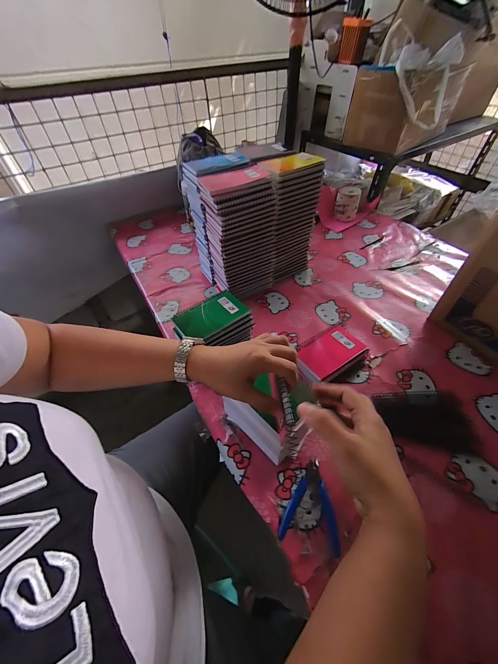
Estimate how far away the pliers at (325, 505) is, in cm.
40.0
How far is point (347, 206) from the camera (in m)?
0.910
